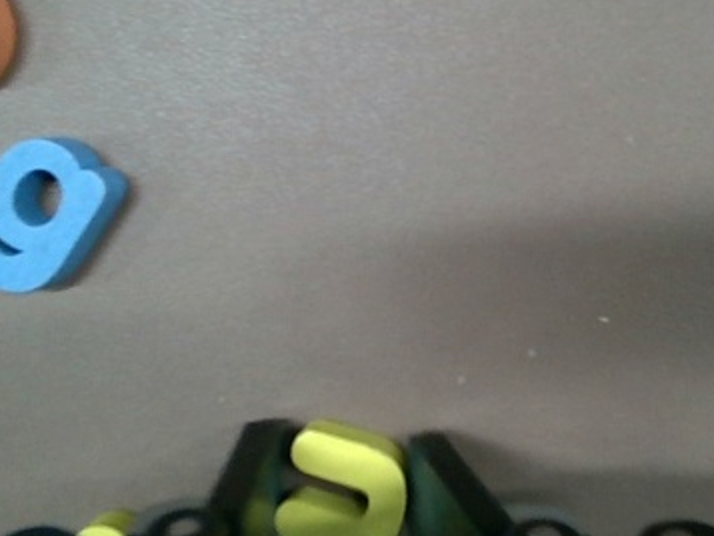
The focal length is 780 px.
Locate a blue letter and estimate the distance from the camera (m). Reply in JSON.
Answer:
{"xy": [39, 215], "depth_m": 0.166}

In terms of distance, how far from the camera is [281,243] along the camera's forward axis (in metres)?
0.159

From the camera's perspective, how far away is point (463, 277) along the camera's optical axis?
0.152 meters

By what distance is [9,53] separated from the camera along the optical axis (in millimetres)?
164

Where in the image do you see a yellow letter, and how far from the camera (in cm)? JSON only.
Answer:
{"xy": [381, 491], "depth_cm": 15.4}

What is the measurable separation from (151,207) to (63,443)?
0.182 ft

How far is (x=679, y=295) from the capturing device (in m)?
0.144

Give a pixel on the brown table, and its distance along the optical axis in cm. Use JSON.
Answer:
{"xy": [605, 9], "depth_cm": 13.9}

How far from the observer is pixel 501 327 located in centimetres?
15.2

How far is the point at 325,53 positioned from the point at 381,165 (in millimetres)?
25

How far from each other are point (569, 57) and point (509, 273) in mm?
43

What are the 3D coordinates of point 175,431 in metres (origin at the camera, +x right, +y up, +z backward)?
(-0.038, -0.034, -0.169)

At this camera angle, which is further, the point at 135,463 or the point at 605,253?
the point at 135,463

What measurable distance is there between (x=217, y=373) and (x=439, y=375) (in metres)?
0.046

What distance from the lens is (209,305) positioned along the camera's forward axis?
164 millimetres

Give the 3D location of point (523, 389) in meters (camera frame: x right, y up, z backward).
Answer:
(0.033, -0.023, -0.153)

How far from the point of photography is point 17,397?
0.176 metres

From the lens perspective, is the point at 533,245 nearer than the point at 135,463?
Yes

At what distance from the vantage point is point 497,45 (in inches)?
5.69
